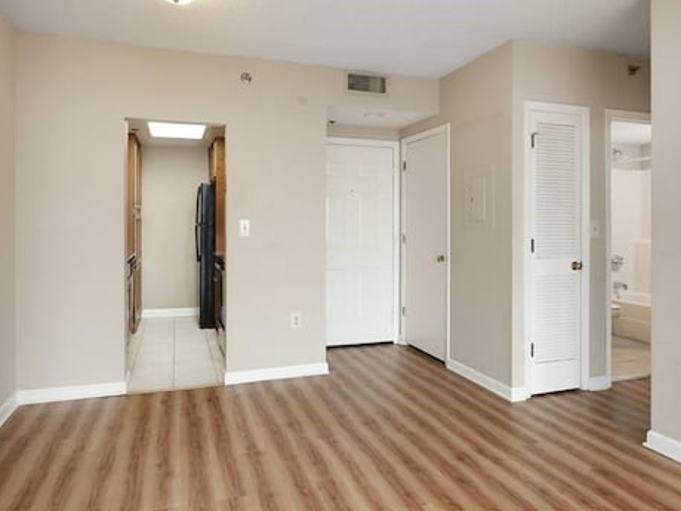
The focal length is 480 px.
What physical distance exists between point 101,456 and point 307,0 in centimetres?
275

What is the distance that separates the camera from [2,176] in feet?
9.75

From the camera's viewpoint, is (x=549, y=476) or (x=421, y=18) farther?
(x=421, y=18)

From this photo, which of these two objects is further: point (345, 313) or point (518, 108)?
point (345, 313)

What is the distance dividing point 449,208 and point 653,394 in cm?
202

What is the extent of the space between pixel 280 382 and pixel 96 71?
263 cm

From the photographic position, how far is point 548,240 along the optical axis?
353 centimetres

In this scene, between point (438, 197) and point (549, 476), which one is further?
point (438, 197)

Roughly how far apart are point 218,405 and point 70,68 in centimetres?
253

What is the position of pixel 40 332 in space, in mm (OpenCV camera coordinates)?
(-2053, 525, 3292)

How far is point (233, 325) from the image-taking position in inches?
147

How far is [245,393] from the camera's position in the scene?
3541 mm

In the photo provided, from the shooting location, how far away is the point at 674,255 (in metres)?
2.57

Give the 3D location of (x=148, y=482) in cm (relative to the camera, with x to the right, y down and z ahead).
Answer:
(-91, 107, 230)

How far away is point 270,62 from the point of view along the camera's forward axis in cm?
375

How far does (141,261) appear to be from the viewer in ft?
20.5

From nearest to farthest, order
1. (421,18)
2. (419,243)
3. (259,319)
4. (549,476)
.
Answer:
(549,476) → (421,18) → (259,319) → (419,243)

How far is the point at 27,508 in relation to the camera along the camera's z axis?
2.08 metres

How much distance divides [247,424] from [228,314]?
96cm

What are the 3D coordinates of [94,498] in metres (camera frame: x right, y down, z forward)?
(-1.10, 1.08, 2.16)

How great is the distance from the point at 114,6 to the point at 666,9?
3.08m

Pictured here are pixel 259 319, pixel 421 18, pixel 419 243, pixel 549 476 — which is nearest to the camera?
pixel 549 476

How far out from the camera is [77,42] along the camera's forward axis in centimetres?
328
